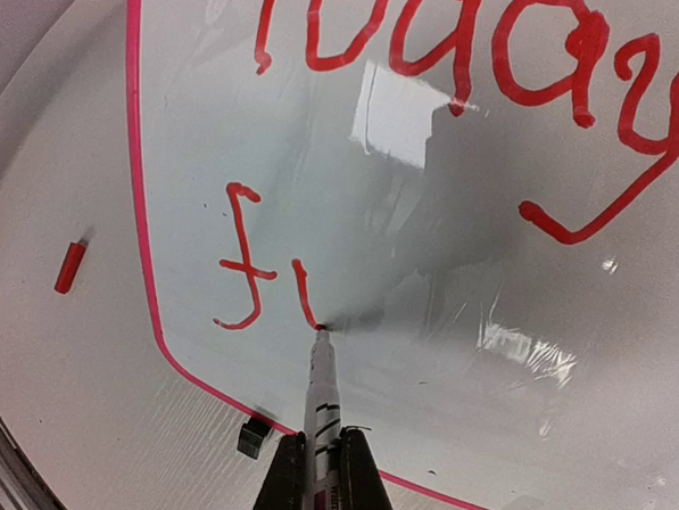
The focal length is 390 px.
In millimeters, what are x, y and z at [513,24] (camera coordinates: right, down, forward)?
(39, -51, 71)

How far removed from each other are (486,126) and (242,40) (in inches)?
2.72

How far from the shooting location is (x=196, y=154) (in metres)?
0.122

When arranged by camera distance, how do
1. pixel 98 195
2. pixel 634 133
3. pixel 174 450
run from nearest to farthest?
pixel 634 133 < pixel 174 450 < pixel 98 195

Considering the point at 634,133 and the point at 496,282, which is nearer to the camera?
the point at 634,133

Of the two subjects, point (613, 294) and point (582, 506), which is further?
point (582, 506)

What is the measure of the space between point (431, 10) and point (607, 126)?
4.9 cm

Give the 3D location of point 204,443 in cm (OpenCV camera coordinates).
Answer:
(-8.5, 12.1, 22.0)

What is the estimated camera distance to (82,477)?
0.737 ft

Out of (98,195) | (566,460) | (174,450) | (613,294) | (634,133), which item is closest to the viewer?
(634,133)

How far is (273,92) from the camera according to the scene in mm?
101

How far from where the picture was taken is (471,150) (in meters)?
0.090

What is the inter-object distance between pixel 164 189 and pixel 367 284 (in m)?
0.084

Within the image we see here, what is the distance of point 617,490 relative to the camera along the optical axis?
132 millimetres

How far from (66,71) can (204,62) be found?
1.131 feet

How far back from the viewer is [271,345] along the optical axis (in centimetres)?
16.0

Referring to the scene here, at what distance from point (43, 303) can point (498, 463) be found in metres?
0.337

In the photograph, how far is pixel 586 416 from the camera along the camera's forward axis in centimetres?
11.8

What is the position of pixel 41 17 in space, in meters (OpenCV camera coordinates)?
(-0.364, -0.294, 0.321)

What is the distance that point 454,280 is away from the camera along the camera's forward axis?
11.1 centimetres

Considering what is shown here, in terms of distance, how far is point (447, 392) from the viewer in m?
0.137

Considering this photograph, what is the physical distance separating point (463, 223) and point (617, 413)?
9.8 centimetres
